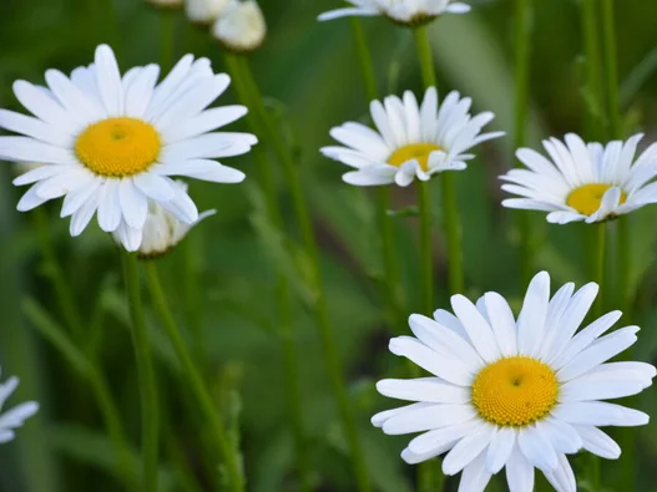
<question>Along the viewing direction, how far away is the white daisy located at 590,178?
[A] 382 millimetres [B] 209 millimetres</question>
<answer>A</answer>
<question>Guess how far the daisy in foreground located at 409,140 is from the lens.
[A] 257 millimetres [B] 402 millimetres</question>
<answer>B</answer>
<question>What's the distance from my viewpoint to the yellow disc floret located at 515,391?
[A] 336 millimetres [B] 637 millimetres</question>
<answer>A</answer>
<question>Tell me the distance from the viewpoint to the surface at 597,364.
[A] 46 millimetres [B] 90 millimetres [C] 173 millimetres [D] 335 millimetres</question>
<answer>D</answer>
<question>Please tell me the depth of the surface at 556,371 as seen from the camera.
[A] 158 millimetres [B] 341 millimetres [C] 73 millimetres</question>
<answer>B</answer>
